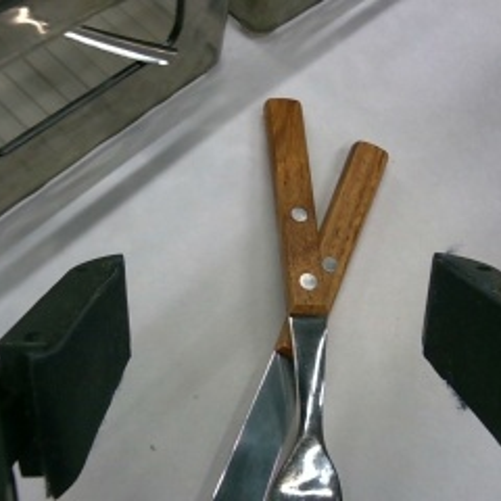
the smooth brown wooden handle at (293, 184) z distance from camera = 17 cm.
